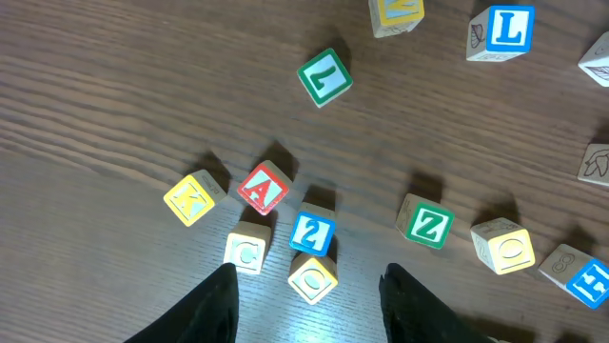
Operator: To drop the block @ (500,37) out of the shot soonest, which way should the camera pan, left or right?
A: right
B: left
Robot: B
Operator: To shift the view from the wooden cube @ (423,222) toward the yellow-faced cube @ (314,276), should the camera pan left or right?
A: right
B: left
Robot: B
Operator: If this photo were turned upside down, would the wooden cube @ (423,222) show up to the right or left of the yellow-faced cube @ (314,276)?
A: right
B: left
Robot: B
